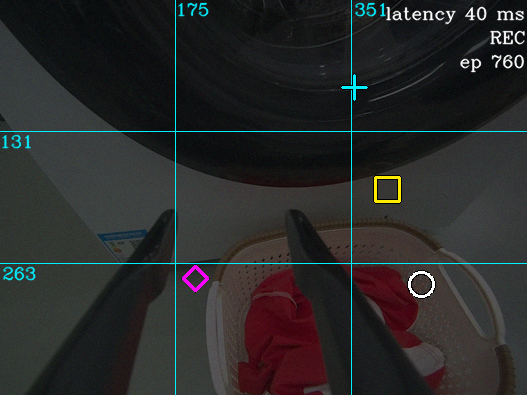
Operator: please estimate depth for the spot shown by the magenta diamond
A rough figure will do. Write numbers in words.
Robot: Four hundred seventy-two millimetres.
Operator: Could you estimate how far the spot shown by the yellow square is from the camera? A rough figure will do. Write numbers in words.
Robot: Four hundred thirty millimetres.
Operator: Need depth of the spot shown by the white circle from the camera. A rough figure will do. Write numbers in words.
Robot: Three hundred eighty-two millimetres.
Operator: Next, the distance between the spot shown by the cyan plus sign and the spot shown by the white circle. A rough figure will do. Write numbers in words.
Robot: Two hundred eighty millimetres.
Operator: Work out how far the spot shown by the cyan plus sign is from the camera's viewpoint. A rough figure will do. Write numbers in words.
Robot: Two hundred eighty-two millimetres.
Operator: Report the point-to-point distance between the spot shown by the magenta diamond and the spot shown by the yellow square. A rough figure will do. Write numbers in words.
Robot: Three hundred forty-nine millimetres.
